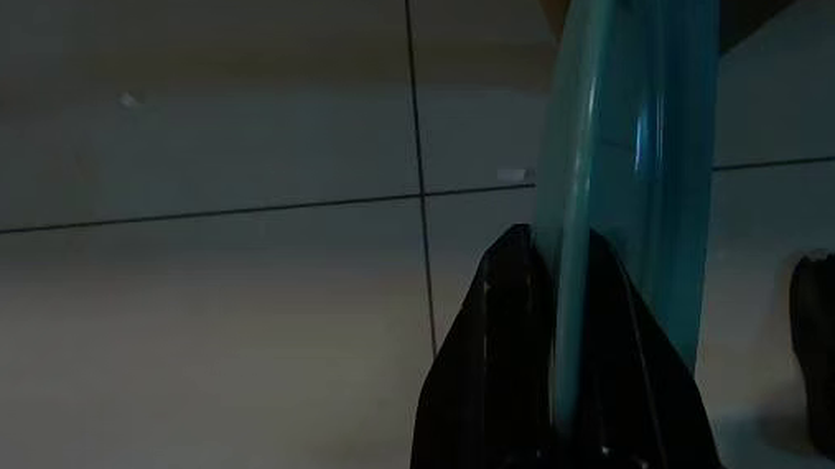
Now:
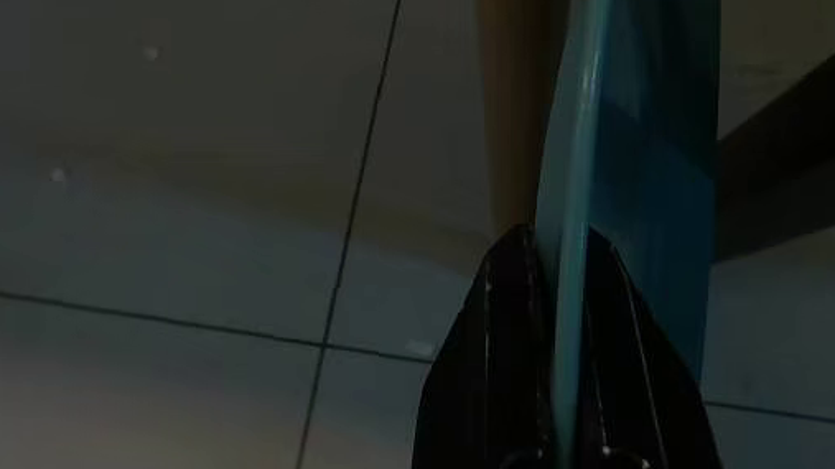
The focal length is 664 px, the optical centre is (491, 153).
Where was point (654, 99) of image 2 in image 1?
moved
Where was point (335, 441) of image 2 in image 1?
[458, 278]
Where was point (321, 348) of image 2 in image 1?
[421, 197]
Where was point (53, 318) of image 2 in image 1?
[175, 230]
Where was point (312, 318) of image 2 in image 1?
[403, 171]
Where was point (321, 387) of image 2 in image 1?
[432, 233]
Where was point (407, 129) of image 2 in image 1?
out of view
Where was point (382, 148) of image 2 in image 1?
out of view
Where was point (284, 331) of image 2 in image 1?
[381, 191]
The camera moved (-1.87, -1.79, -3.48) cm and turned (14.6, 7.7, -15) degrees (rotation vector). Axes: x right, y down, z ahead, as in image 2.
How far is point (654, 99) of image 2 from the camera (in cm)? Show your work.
Match in image 1: it moved, so can't triangulate
Depth ≈ 16.7 cm
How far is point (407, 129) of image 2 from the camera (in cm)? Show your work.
Match in image 1: out of view, so can't triangulate
Depth ≈ 74.7 cm
